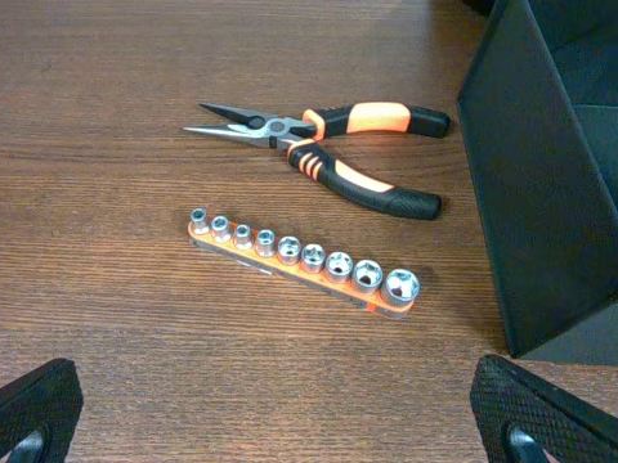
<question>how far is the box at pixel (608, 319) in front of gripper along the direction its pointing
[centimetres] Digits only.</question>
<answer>4.3</answer>
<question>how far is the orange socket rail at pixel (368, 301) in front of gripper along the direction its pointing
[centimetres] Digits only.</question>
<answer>9.6</answer>
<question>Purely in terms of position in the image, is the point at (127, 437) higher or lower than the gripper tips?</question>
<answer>Lower.</answer>
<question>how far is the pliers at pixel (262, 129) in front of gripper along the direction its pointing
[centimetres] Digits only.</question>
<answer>19.4</answer>
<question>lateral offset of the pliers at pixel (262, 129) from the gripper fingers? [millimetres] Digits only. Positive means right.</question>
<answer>-10</answer>
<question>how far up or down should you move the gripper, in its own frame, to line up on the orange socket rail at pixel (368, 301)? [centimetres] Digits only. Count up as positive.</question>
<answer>-4.7</answer>
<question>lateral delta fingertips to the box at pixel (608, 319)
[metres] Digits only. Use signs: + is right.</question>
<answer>+0.113</answer>
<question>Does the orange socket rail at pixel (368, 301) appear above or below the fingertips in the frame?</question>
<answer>Above.</answer>
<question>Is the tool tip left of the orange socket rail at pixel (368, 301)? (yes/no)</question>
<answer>Yes.</answer>
